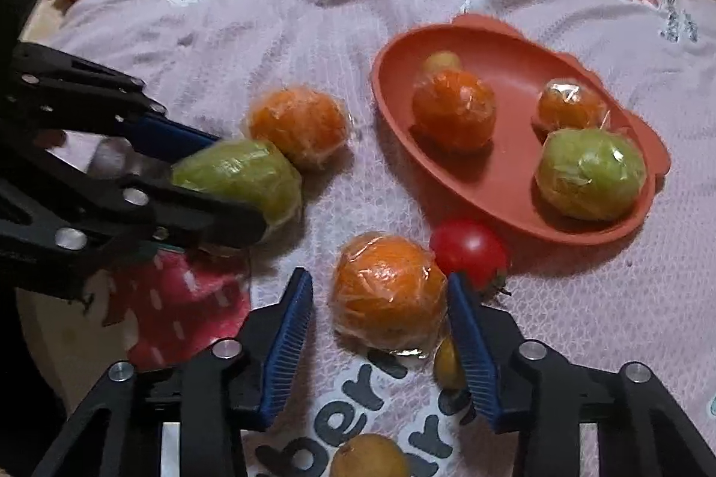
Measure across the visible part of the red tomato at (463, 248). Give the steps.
Physical size ≈ 3.3 cm
Edges: (433, 229), (507, 276)
Apparent size = sqrt((507 - 433)^2 + (276 - 229)^2) = 88 px
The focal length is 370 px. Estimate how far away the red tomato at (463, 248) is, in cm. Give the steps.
Distance from the camera = focal length * physical size / apparent size = 370 * 3.3 / 88 = 13.9 cm
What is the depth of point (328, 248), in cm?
14.4
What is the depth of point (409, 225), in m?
0.152
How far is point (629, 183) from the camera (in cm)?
12.8
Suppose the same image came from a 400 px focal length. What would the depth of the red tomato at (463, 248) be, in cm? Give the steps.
Distance from the camera = focal length * physical size / apparent size = 400 * 3.3 / 88 = 15.0 cm
